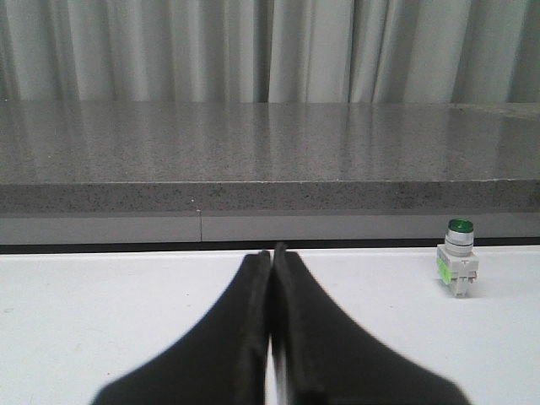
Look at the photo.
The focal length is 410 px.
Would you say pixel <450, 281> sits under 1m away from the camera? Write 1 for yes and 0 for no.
1
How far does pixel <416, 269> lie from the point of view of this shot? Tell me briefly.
Approximately 0.502m.
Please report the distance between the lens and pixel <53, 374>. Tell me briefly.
Approximately 0.347m.
